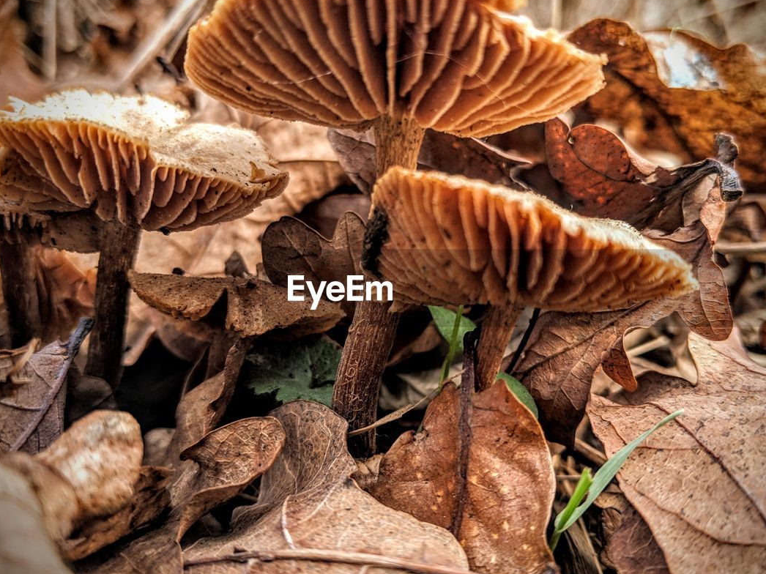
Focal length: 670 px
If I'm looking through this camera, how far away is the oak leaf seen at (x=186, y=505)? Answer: 65 mm.
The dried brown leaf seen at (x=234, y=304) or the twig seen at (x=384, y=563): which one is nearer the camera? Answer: The twig.
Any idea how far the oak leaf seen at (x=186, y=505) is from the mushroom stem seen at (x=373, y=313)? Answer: 31 mm.
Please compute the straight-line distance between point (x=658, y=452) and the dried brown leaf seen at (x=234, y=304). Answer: 51 mm.
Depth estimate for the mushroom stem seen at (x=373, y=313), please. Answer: 84 mm.
